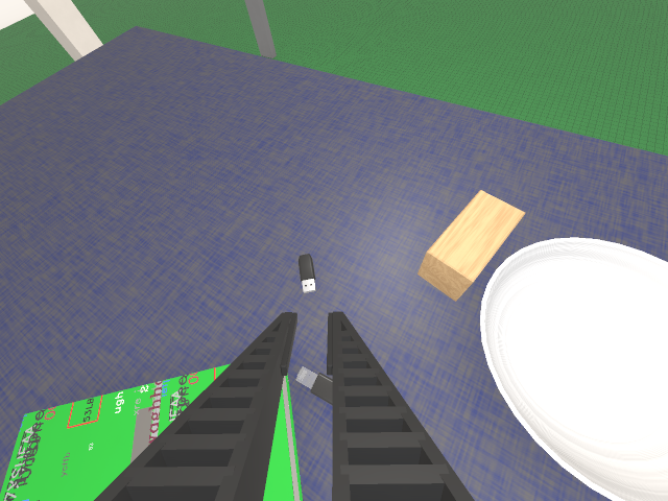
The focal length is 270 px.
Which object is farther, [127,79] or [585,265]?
[127,79]

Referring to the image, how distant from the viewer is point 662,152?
1.201 metres

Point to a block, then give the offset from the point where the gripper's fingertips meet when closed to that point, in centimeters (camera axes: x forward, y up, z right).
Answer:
(469,244), offset (9.8, 3.5, 11.9)

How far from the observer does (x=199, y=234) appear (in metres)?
0.314

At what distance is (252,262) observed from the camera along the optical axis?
289mm

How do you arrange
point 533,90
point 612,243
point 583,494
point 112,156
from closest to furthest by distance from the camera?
point 583,494 → point 612,243 → point 112,156 → point 533,90

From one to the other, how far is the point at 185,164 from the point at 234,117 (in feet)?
0.352

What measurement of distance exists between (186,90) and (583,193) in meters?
0.586

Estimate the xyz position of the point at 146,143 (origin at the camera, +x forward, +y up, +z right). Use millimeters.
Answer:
(405, 158, -277)

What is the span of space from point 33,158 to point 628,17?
9.847 feet

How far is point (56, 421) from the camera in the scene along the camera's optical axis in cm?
20.9

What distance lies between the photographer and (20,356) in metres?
0.263

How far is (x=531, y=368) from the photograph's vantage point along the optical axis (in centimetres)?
21.4

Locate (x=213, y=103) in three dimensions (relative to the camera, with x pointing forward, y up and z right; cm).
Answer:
(43.9, 23.5, -19.3)

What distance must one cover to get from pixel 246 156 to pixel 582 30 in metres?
2.490

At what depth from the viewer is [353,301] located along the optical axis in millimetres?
258

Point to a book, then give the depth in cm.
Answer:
(117, 434), 20.1 cm

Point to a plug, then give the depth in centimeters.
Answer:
[317,384], 21.6 centimeters

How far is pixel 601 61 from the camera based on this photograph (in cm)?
155.3

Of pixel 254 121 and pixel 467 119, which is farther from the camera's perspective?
pixel 254 121

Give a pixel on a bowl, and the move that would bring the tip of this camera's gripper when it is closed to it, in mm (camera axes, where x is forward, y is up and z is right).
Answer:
(586, 359), offset (89, -55, 206)
